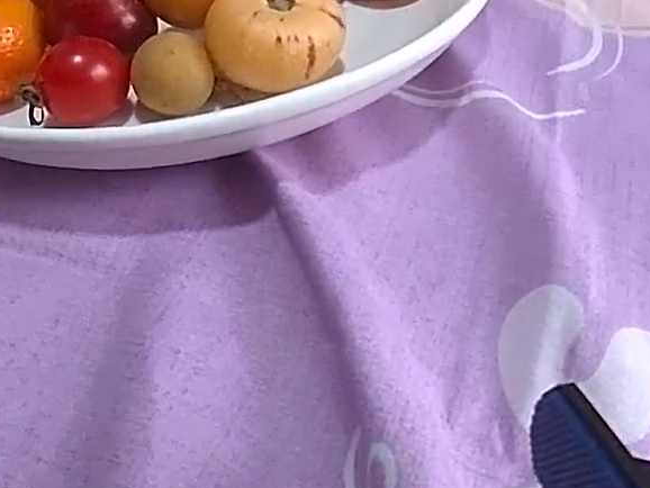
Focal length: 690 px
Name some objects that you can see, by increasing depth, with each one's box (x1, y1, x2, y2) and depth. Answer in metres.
1. pale yellow round fruit: [130, 30, 216, 117], 0.216 m
2. red cherry tomato: [24, 36, 130, 128], 0.216 m

